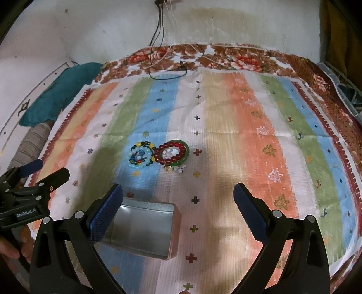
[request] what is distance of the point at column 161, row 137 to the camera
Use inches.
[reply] about 14.6 in
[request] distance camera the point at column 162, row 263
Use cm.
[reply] about 18.5 cm
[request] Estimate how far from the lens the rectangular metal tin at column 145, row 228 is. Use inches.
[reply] about 9.1 in
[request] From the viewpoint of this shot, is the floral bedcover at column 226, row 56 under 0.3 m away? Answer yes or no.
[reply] no
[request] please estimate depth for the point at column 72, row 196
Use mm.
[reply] about 279 mm
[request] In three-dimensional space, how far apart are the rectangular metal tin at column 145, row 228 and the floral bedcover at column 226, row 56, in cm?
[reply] about 85.2 cm
